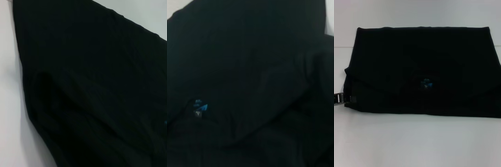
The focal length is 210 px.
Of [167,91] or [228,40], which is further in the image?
[167,91]

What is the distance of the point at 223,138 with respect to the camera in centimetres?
35.9

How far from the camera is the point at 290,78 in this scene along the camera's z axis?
30.7cm

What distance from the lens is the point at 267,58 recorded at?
349mm

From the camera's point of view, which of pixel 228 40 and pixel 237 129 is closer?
pixel 237 129

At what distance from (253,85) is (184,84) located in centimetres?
20.7

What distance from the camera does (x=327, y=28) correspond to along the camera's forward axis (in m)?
0.297

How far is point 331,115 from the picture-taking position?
0.854 ft

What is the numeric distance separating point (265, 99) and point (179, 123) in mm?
223

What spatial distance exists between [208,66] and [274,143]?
0.757 ft

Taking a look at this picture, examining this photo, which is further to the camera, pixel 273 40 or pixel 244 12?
pixel 244 12

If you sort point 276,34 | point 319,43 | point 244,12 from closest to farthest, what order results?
point 319,43 < point 276,34 < point 244,12

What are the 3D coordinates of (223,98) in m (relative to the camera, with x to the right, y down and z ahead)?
(-0.050, 0.027, 0.388)

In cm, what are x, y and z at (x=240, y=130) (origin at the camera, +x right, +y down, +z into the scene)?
(-1.6, 7.6, 34.1)

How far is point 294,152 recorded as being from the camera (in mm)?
273

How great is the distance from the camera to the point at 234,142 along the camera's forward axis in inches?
13.46

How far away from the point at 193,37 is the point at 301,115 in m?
0.353

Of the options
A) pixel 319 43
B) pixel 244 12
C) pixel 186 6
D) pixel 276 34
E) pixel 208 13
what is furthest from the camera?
pixel 186 6

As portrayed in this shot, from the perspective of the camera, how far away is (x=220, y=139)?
36.2 cm

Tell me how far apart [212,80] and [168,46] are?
24.4cm

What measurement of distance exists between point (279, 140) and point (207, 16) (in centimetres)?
34.8

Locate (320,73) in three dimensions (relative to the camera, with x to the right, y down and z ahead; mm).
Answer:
(93, -13, 281)

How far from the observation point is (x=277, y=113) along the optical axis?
30.5 cm
